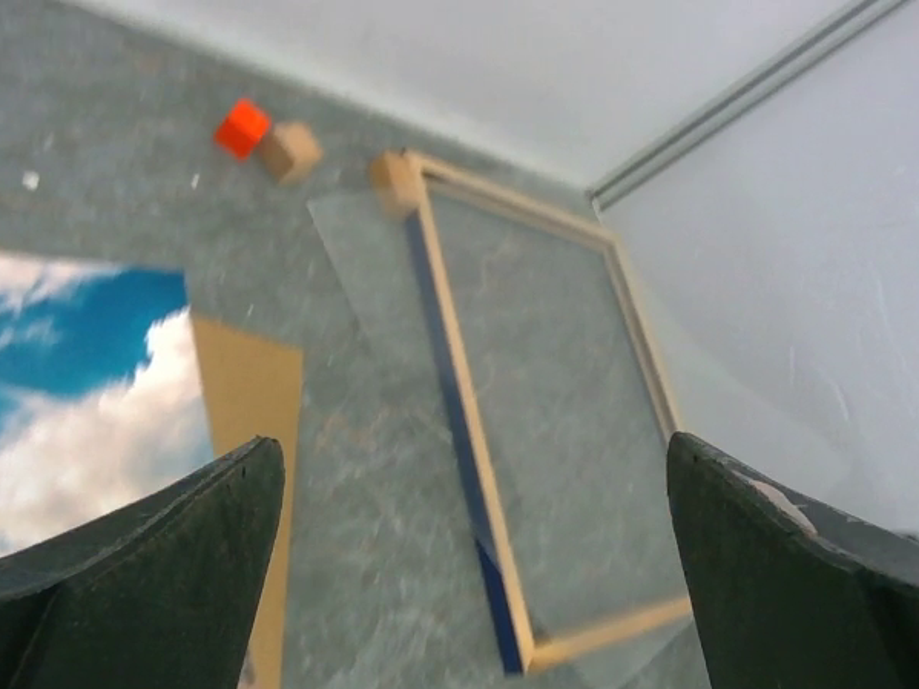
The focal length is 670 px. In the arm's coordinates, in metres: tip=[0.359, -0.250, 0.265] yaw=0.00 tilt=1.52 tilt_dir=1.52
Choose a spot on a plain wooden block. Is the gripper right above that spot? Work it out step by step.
Plain wooden block: at (287, 152)
Spot straight below the gripper: (115, 647)
Error right in the picture ≈ 0.008 m
Error up in the picture ≈ 0.330 m
Picture right, in the arm's axes = (cos(yaw), sin(yaw)) = (cos(0.00), sin(0.00)) = (1.000, 0.000)
Picture up, in the arm's axes = (-sin(yaw), cos(yaw)) = (0.000, 1.000)
Move = error right × picture right + error up × picture up = 0.008 × (1.000, 0.000) + 0.330 × (0.000, 1.000) = (0.008, 0.330) m
New position = tip + move = (0.359, -0.250) + (0.008, 0.330) = (0.367, 0.080) m
Length of the move = √(0.008² + 0.330²) = 0.330 m
Lined up (within 0.02 m)? 0.330 ≥ 0.02, so no
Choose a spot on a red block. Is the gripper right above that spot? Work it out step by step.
Red block: at (247, 123)
Spot straight below the gripper: (115, 647)
Error right in the picture ≈ -0.023 m (measured in the arm's xy plane; from this camera angle, the point appears right of the landing spot)
Error up in the picture ≈ 0.336 m
Picture right, in the arm's axes = (cos(yaw), sin(yaw)) = (cos(0.00), sin(0.00)) = (1.000, 0.000)
Picture up, in the arm's axes = (-sin(yaw), cos(yaw)) = (0.000, 1.000)
Move = error right × picture right + error up × picture up = -0.023 × (1.000, 0.000) + 0.336 × (0.000, 1.000) = (-0.023, 0.336) m
New position = tip + move = (0.359, -0.250) + (-0.023, 0.336) = (0.336, 0.086) m
Length of the move = √((-0.023)² + 0.336²) = 0.337 m
Lined up (within 0.02 m)? 0.337 ≥ 0.02, so no
